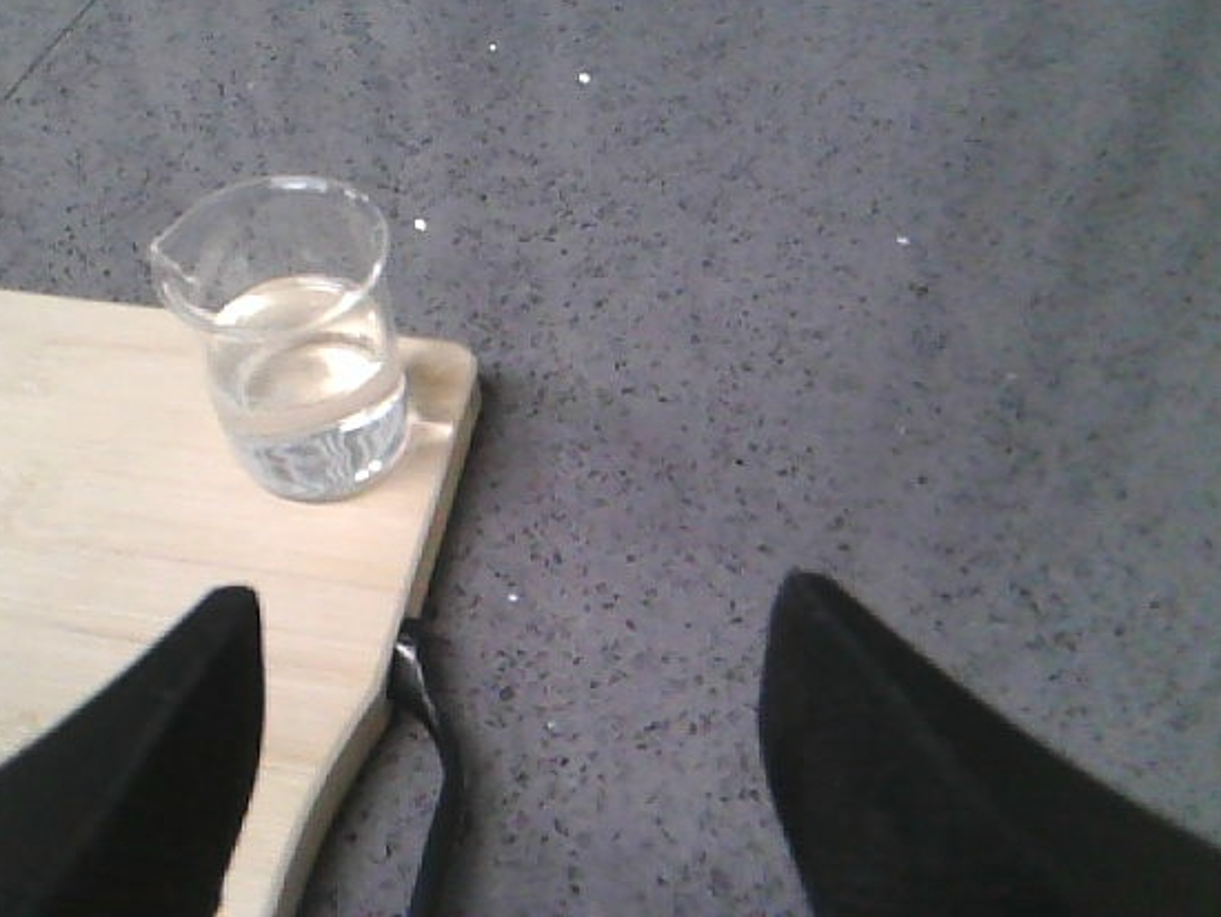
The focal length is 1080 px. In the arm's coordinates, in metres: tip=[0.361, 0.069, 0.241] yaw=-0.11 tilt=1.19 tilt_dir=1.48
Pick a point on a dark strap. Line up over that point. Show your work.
Dark strap: at (447, 771)
Where the gripper would land: below the picture
Offset right in the picture ≈ -0.023 m
Offset up in the picture ≈ 0.041 m
Picture right, in the arm's axes = (cos(yaw), sin(yaw)) = (cos(-0.11), sin(-0.11)) = (0.994, -0.110)
Picture up, in the arm's axes = (-sin(yaw), cos(yaw)) = (0.110, 0.994)
Move = offset right × picture right + offset up × picture up = -0.023 × (0.994, -0.110) + 0.041 × (0.110, 0.994) = (-0.018, 0.043) m
New position = tip + move = (0.361, 0.069) + (-0.018, 0.043) = (0.343, 0.112) m
Distance to move = √((-0.018)² + 0.043²) = 0.047 m
Lined up before the move (within 0.02 m)? 0.047 ≥ 0.02, so no
